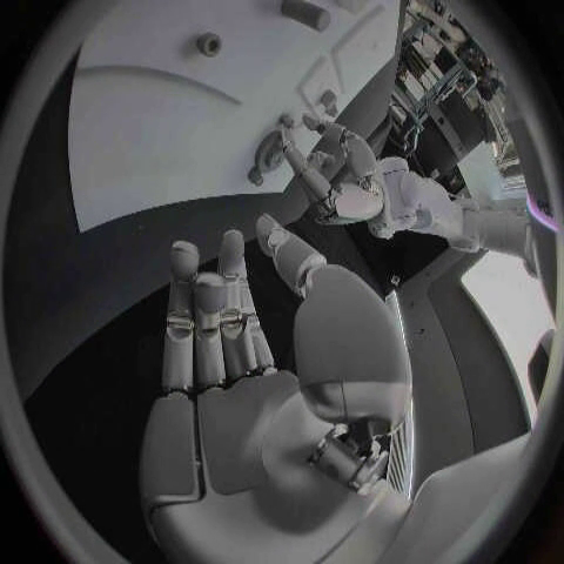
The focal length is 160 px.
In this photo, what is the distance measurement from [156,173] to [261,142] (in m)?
0.143

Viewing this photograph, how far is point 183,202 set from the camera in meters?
0.178

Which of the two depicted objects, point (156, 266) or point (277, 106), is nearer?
point (277, 106)

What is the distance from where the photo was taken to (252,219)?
391mm

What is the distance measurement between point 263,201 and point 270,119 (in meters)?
0.200

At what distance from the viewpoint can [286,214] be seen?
57.8cm

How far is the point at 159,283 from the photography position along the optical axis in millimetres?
257

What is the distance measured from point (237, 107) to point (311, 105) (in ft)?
0.447

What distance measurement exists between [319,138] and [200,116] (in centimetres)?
27.7

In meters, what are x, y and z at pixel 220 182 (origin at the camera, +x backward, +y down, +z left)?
(-0.198, -0.110, 0.081)

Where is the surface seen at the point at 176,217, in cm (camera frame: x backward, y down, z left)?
(-18.7, -6.9, 14.0)

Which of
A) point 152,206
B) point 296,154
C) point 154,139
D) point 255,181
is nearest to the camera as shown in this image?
point 154,139

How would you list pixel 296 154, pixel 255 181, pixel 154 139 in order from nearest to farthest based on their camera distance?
pixel 154 139 < pixel 296 154 < pixel 255 181

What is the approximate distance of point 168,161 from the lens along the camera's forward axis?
0.115 metres

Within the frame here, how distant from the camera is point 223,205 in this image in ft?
0.830

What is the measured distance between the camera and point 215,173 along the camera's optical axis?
0.583 ft

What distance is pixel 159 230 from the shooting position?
175mm

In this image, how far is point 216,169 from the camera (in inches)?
6.87

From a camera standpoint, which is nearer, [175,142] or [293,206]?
[175,142]

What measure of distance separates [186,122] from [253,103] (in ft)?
0.248

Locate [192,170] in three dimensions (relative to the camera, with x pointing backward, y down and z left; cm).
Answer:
(-14.7, -9.9, 9.7)

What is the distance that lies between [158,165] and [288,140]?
6.45 inches

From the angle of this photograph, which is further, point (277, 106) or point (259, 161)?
point (259, 161)
